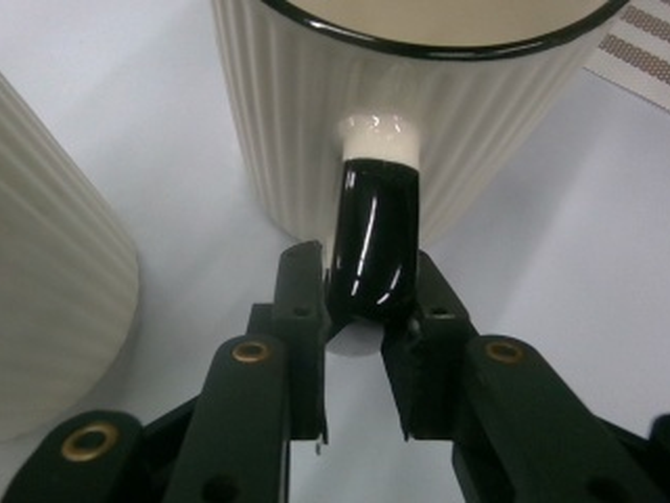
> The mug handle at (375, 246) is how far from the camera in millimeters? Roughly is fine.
73 mm
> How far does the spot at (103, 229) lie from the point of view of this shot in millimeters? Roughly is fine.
116 mm
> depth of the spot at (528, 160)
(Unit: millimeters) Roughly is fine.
181 mm
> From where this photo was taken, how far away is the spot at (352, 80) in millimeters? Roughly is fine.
76 mm
